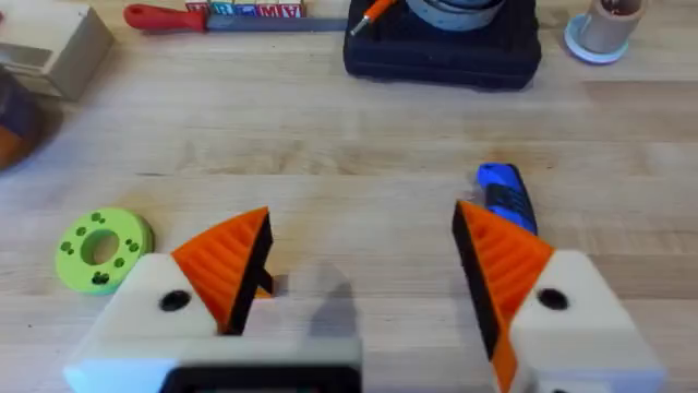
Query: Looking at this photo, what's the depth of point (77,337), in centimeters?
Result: 38.4 cm
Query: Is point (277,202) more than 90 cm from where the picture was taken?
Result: no
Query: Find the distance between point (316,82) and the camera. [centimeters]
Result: 51.1 cm
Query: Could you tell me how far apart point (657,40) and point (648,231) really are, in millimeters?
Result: 287 mm
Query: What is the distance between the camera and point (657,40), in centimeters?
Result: 54.0 cm
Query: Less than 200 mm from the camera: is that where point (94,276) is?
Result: no
